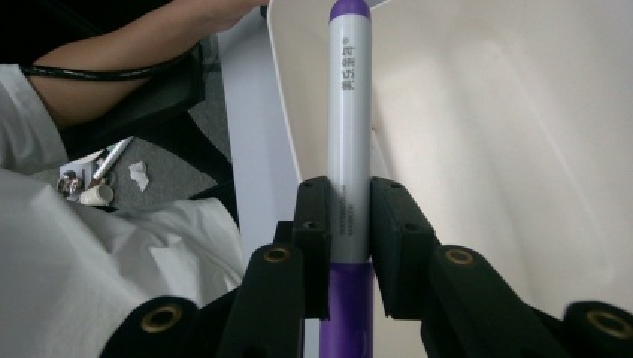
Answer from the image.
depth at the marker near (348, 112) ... 0.099 m.
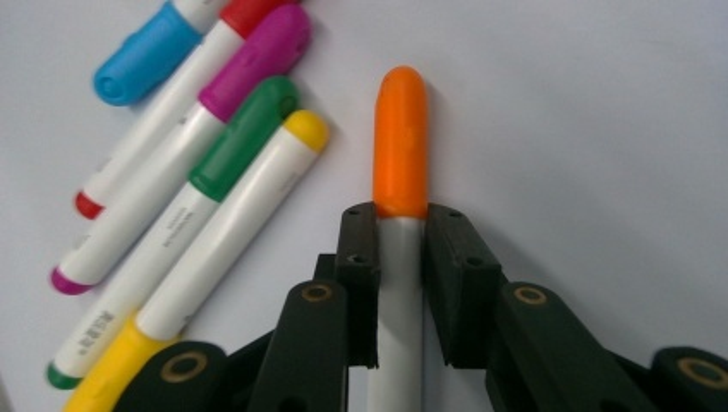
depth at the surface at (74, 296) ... 0.150 m.
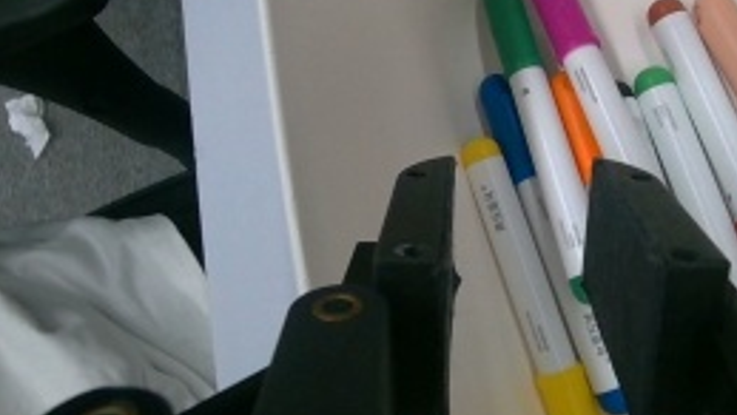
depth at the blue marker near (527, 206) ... 0.225 m.
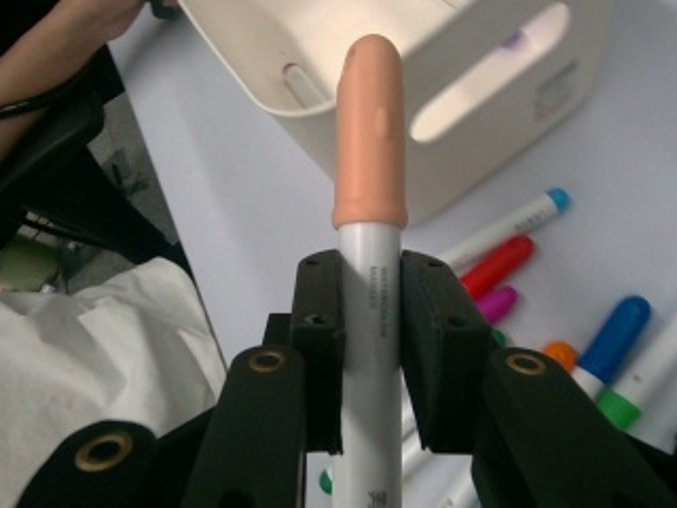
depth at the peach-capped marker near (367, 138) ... 0.109 m.
